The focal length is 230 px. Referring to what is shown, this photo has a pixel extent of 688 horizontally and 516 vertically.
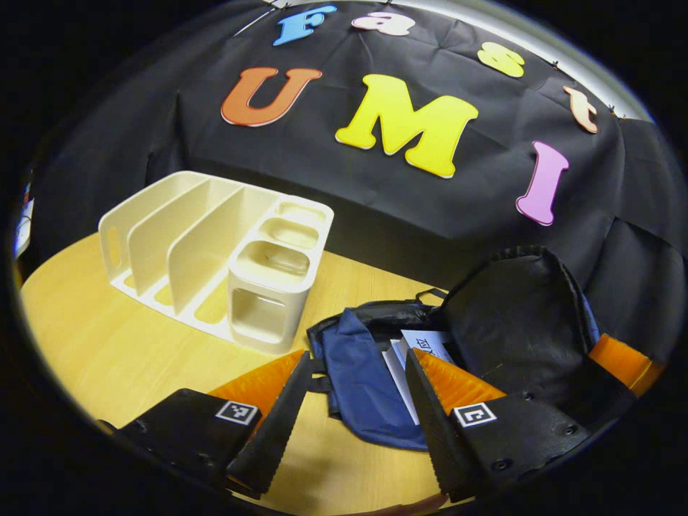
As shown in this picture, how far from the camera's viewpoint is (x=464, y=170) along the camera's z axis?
1.679 feet

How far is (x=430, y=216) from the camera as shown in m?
0.57

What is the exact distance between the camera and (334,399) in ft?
0.74

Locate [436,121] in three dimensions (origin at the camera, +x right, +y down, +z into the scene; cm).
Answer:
(23.8, -42.1, 46.9)

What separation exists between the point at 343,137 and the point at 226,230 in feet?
1.32

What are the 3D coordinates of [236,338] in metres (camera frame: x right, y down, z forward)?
(-0.152, 0.126, 0.273)

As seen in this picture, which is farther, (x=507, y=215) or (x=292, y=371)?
(x=507, y=215)

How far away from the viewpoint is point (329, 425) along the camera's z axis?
0.21 metres

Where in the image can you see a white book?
(423, 344)

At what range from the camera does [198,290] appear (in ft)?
1.06

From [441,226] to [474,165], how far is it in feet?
0.73

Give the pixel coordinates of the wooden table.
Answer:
[104,344]

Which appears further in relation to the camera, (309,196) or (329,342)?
(309,196)

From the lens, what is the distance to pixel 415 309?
35.9 cm

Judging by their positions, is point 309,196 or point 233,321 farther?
point 309,196

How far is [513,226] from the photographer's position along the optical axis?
0.51 m

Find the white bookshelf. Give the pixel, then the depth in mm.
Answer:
(212,244), 342 mm

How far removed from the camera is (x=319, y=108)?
0.50 metres

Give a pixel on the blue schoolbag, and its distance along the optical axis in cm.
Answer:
(362, 380), 25.5 cm

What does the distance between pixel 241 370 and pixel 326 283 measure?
308 millimetres

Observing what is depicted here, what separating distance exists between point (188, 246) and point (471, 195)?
64.4 cm
